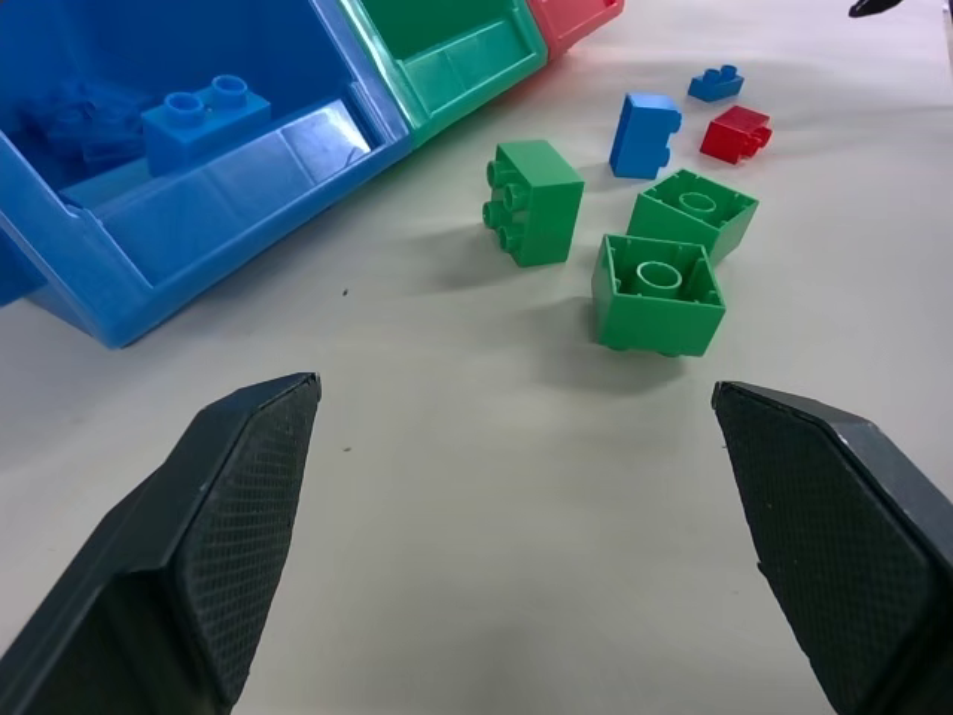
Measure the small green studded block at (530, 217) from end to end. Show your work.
True span: about 4.4 cm
Edges: (525, 266), (539, 140)
Span in the image = sqrt((539 - 525)^2 + (266 - 140)^2) = 127 px
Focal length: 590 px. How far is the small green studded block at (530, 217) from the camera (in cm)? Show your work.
Distance from the camera = focal length * true span / span in the image = 590 * 4.4 / 127 = 20.4 cm
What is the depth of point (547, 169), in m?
0.192
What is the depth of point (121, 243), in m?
0.130
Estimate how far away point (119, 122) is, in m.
0.231
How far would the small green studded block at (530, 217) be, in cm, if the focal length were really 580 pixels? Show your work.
Distance from the camera = focal length * true span / span in the image = 580 * 4.4 / 127 = 20.1 cm
